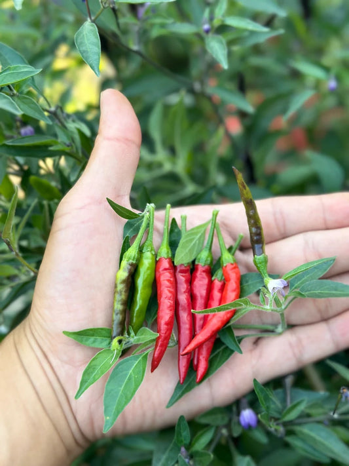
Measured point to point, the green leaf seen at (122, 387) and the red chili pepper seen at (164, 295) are 4.9 cm apart.
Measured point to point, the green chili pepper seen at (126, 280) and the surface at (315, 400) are 10.7 cm apart.
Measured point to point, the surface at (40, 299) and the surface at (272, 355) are 11.2 cm apart.
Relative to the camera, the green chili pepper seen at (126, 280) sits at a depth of 30.9 cm.
